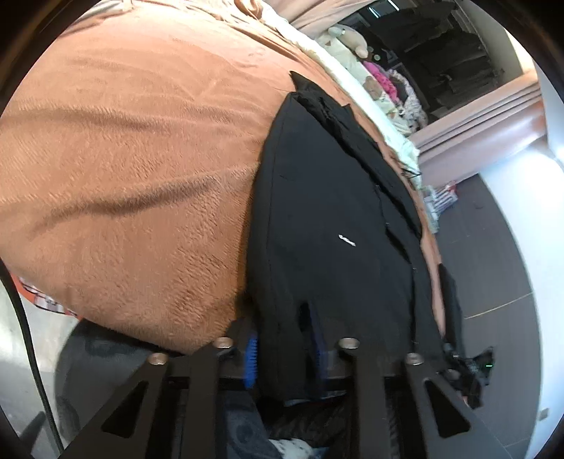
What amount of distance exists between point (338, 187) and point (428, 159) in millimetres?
1857

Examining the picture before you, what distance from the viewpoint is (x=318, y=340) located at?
0.081 metres

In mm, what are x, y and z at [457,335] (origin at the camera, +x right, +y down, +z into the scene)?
(594, 315, 528)

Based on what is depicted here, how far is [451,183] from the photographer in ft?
5.178

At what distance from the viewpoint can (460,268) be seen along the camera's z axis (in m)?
1.330

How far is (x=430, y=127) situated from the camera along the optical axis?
4.395ft

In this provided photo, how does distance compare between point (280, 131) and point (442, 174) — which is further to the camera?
point (442, 174)

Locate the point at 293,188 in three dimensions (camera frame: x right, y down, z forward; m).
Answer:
(0.006, -0.047, 0.181)

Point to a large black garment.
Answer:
(328, 212)

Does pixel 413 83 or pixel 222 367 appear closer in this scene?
pixel 222 367

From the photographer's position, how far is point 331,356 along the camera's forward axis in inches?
2.88

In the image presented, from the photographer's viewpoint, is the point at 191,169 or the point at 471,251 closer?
the point at 191,169

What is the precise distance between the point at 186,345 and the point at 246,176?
4.86 inches

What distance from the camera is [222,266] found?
119mm

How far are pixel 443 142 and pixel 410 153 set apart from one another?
23.58 inches

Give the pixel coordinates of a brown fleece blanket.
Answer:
(123, 177)

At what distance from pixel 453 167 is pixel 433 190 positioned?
1.310ft

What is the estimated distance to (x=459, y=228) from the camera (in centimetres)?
147.5

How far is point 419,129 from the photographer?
1558mm
